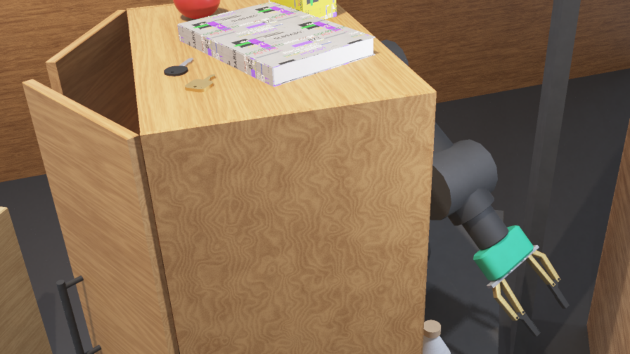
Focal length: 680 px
The camera is separated from the spot at (498,272) by 1155 mm.
From the viewpoint of this photo, the key at pixel (200,84) is 786 mm away.
The camera sees the spot at (108,98) at a depth of 1040 mm.
Seen from the camera, the book at pixel (275,42) lies at a depth of 845 mm.
The camera depth at the spot at (220,223) is 756 mm.
